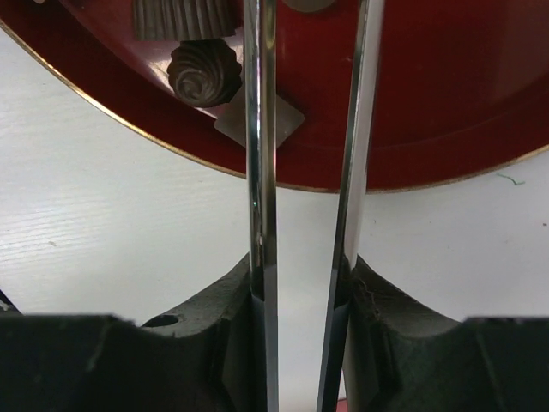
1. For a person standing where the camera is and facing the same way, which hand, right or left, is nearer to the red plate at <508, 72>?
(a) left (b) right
b
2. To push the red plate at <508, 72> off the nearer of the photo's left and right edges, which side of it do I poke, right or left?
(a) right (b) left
b
